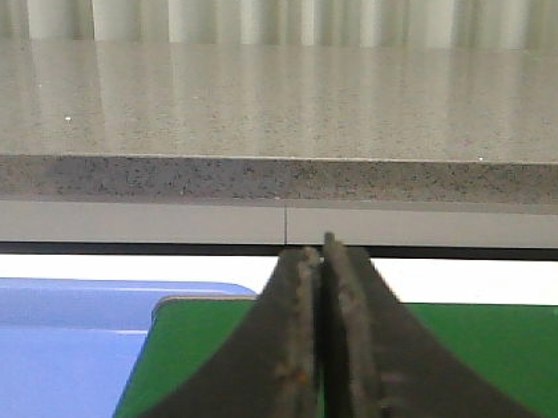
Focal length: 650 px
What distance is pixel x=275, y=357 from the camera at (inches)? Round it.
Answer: About 3 inches.
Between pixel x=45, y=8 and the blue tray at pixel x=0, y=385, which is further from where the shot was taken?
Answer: Pixel x=45, y=8.
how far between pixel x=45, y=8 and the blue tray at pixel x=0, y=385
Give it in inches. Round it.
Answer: About 31 inches.
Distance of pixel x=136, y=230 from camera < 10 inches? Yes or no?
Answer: No.
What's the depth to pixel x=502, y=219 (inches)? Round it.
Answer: About 23 inches.
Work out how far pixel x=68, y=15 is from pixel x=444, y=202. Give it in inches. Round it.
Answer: About 30 inches.
